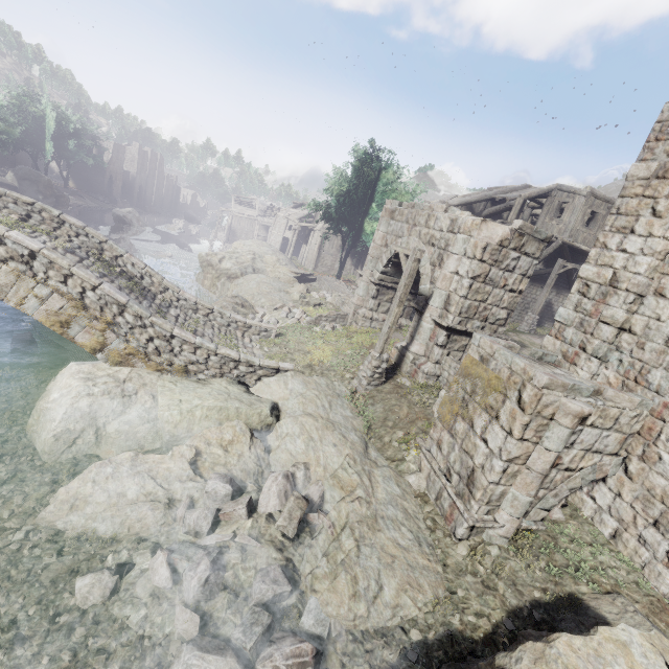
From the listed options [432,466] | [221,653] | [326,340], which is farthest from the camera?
[326,340]

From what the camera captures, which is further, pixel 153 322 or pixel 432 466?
pixel 153 322

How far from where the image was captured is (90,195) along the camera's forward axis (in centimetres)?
5997

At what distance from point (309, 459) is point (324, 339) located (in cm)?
726

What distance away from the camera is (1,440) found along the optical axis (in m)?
7.88

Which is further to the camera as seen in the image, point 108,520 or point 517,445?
point 108,520

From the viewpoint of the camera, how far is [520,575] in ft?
19.7

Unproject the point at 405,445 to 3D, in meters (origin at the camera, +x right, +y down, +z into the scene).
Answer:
(1.85, 2.92, 8.77)

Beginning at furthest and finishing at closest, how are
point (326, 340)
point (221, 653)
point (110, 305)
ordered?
point (326, 340), point (110, 305), point (221, 653)

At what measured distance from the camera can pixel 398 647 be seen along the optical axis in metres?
5.03

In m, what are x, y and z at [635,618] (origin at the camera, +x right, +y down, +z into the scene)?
(4.49, 4.24, 4.99)

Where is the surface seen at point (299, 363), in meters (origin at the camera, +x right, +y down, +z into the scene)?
(-1.39, 1.14, 13.26)

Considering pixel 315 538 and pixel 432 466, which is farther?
pixel 432 466

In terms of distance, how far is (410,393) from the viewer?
11.0 meters

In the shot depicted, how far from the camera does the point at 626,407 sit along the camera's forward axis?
241 inches

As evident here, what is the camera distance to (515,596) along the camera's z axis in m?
5.70

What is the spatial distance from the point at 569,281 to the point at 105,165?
71.4 meters

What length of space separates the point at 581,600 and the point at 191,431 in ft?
28.2

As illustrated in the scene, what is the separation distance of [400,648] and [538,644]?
233 cm

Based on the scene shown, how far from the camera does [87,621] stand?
5.00 meters

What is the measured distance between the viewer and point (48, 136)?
45.9 meters

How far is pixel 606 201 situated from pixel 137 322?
81.8 feet

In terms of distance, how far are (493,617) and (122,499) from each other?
6.98 m
